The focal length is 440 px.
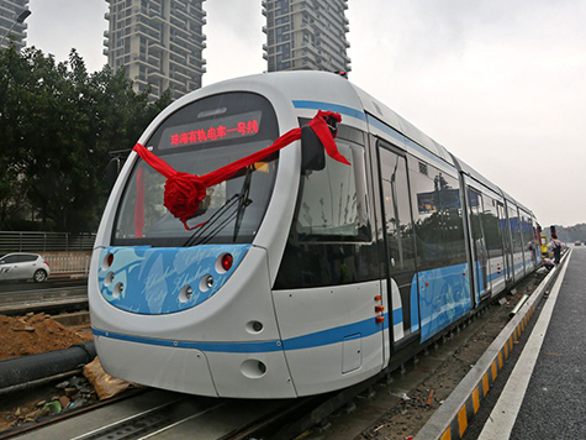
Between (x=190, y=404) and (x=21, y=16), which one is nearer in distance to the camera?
(x=190, y=404)

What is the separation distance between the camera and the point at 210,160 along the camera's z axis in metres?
3.91

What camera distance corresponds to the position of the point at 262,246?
3.26 m

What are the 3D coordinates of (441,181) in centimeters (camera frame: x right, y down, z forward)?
(233, -62, 719)

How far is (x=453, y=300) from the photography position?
658 cm

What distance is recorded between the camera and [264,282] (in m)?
3.23

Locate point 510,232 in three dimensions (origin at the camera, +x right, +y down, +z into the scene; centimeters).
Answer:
(641, 38, 1368)

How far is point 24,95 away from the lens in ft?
72.5

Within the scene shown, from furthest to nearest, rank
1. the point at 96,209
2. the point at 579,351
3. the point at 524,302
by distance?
1. the point at 96,209
2. the point at 524,302
3. the point at 579,351

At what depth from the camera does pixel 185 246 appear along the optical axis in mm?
3545

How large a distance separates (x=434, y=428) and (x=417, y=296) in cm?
185

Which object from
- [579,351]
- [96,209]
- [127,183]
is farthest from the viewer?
[96,209]

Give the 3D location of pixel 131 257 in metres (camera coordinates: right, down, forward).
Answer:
(-1.39, 0.32, 3.64)

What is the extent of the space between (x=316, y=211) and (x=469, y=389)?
232 centimetres

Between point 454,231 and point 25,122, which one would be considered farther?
point 25,122

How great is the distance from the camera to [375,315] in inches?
159

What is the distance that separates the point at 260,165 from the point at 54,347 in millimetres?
4936

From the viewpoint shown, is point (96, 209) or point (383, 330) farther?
point (96, 209)

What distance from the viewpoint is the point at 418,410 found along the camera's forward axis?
4.45 m

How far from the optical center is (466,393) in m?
4.22

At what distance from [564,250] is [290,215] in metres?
65.0

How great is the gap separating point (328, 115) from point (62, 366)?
4.13 metres

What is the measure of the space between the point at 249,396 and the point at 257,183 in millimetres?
1652
